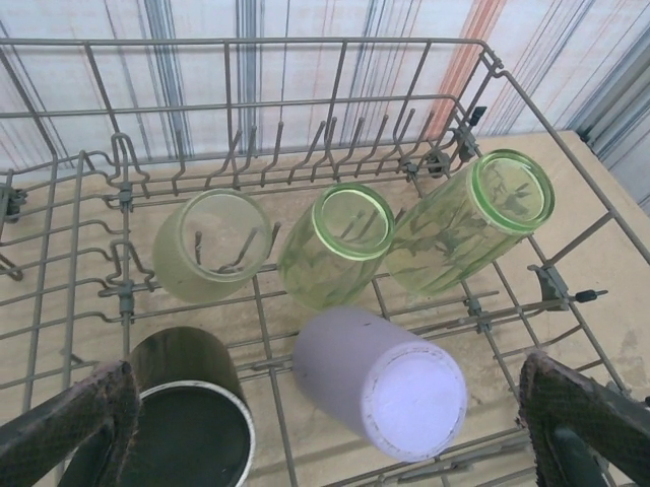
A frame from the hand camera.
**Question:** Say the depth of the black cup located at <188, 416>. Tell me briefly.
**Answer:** The depth of the black cup located at <188, 416> is 20.5 centimeters.

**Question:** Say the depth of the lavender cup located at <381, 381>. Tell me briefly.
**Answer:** The depth of the lavender cup located at <381, 381> is 19.8 centimeters.

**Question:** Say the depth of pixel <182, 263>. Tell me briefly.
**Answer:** The depth of pixel <182, 263> is 23.0 centimeters.

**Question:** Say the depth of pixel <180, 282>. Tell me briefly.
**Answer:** The depth of pixel <180, 282> is 26.3 centimeters.

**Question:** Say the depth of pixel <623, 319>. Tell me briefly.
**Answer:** The depth of pixel <623, 319> is 43.4 centimeters.

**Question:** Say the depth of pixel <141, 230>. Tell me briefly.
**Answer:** The depth of pixel <141, 230> is 40.3 centimeters.

